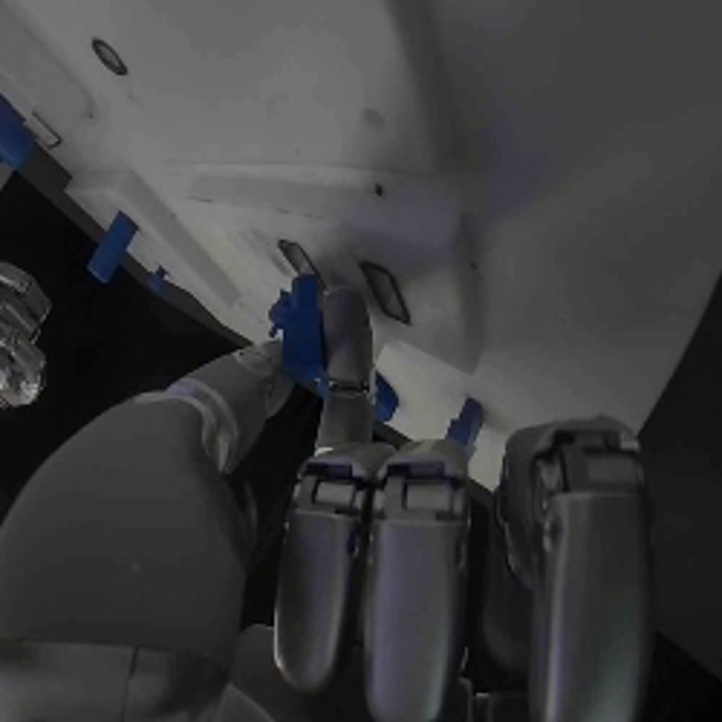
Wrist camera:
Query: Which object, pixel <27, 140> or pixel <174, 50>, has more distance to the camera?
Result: Pixel <27, 140>
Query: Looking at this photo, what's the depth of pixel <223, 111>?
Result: 0.087m
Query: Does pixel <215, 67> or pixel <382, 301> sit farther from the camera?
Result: Pixel <382, 301>
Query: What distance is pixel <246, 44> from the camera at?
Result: 0.065m
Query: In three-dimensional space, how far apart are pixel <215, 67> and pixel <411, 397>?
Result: 0.173m
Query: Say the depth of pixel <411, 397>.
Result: 0.222m
